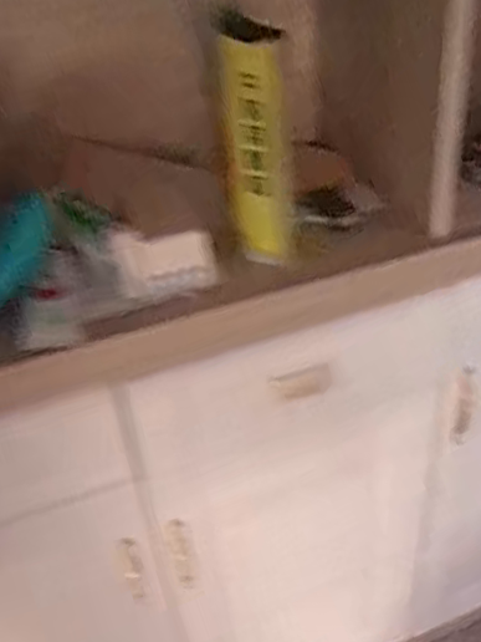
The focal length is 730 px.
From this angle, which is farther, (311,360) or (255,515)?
(255,515)

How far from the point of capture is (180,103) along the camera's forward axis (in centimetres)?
96.1

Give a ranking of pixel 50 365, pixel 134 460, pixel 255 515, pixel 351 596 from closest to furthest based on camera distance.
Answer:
pixel 50 365, pixel 134 460, pixel 255 515, pixel 351 596

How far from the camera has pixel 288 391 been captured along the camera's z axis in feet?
2.623

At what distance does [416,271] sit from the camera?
797mm

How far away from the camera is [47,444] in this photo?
73.3cm

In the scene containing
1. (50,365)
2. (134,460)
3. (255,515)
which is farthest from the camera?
(255,515)

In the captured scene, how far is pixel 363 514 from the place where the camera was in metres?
0.993

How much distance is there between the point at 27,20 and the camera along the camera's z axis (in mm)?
676

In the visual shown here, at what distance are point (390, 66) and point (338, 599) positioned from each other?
0.786m

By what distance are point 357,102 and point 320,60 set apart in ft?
0.393

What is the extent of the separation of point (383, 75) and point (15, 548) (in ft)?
2.592

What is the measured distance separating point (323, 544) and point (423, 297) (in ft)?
1.299

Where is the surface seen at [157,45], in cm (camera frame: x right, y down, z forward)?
(-8.7, -29.2, 81.3)

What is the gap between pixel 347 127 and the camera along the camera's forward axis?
1125 millimetres

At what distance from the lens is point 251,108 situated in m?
0.731

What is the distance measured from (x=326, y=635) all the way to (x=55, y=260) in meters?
0.743

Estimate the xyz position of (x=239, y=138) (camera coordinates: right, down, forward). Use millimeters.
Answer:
(0, -182, 752)

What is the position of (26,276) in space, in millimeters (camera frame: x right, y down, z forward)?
(-209, -42, 743)

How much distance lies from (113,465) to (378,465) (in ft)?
1.163

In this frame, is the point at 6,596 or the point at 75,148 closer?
the point at 6,596

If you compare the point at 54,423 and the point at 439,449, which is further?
the point at 439,449

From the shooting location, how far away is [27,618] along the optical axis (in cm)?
86.0
